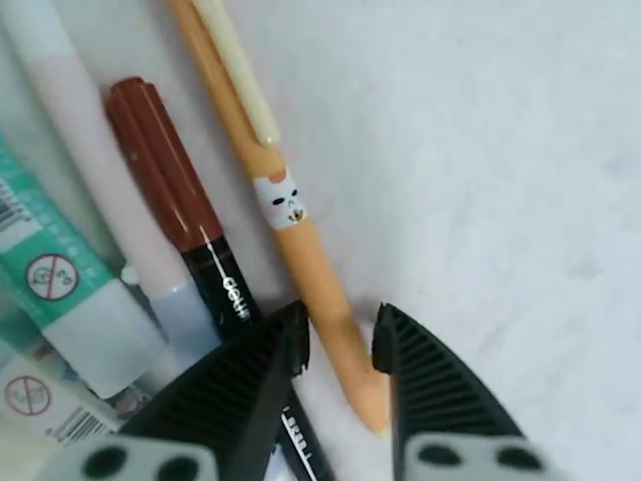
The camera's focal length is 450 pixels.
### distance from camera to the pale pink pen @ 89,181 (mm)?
119

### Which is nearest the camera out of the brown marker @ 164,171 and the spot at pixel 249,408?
spot at pixel 249,408

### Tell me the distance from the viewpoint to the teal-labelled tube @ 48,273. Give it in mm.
105

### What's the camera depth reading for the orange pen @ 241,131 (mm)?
124

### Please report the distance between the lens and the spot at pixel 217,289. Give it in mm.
129

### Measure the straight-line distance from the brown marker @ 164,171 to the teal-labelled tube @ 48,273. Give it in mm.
36

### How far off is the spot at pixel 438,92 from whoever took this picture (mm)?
129

